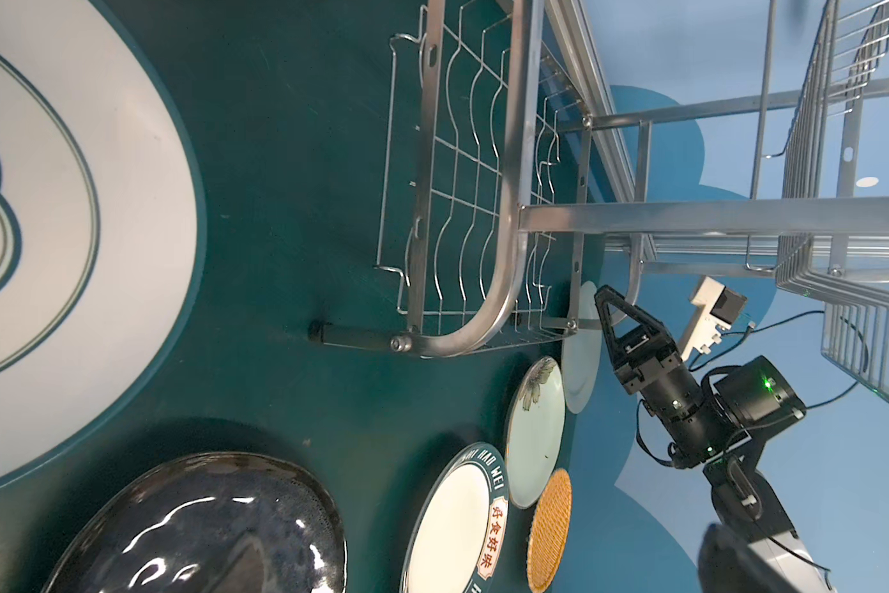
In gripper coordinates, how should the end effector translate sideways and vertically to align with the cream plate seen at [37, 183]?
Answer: left by 0.174 meters / up by 0.049 meters
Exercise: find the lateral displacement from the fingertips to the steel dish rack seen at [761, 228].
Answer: right by 0.125 meters
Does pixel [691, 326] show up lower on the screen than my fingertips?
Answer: no
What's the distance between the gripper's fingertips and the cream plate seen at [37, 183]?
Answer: ~0.209 meters
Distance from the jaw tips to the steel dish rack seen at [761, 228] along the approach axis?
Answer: ~0.121 meters
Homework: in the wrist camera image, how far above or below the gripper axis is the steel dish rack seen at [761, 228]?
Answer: up by 0.025 meters
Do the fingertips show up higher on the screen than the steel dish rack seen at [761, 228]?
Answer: no
